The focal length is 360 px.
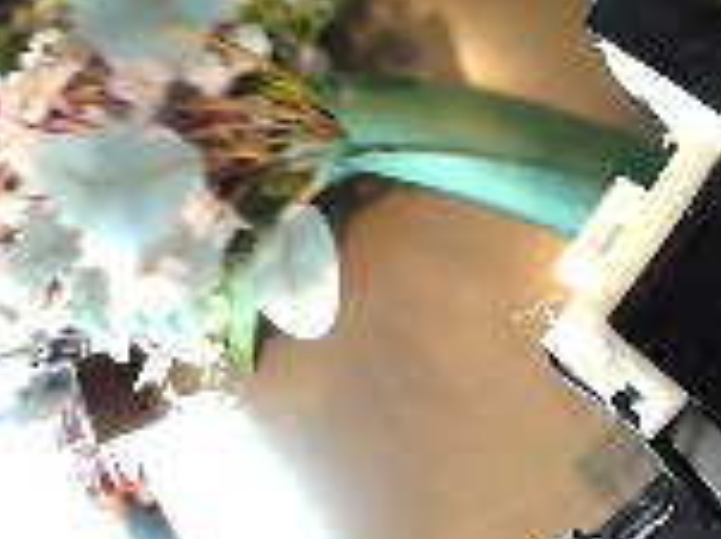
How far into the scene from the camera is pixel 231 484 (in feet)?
0.989

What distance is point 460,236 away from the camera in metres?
0.150

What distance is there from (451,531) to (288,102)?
0.214 m

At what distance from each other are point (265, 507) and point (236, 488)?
0.046 metres

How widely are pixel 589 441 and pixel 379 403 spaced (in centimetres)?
10.6

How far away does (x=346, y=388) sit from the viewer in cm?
19.5

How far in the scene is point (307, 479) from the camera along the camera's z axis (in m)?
0.223

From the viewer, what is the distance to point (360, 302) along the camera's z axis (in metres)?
0.186

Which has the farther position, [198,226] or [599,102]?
[198,226]

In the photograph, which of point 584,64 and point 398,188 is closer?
point 584,64

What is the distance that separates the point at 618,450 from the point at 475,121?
0.420 feet

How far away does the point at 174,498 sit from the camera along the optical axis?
0.436 m

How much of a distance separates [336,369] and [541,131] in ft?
0.511

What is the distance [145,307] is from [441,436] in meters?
0.147

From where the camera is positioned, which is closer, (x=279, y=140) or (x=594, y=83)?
(x=594, y=83)

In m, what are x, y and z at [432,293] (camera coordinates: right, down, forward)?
(0.031, 0.010, 0.159)

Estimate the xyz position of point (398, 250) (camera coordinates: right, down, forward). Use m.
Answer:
(0.017, -0.009, 0.171)

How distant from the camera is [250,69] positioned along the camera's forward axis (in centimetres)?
14.0

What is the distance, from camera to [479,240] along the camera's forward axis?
14.4 cm

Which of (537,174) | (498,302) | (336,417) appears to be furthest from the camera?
(336,417)

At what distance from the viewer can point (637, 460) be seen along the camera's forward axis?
9.5cm

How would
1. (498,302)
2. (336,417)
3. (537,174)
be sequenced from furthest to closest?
(336,417)
(498,302)
(537,174)

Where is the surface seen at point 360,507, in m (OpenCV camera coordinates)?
(-0.005, 0.145, 0.191)
